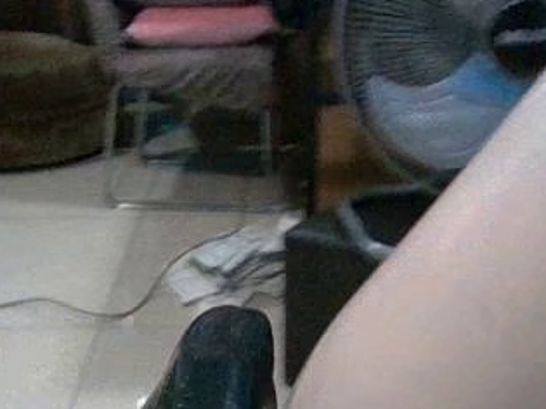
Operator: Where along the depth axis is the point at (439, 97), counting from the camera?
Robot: approximately 34.9in
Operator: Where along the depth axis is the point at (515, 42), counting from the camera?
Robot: approximately 32.5in
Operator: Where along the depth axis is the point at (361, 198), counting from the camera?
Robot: approximately 41.3in
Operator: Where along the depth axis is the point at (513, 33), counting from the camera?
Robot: approximately 32.4in
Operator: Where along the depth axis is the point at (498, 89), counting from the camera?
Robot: approximately 34.2in
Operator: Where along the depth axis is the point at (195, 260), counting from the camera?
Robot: approximately 55.2in
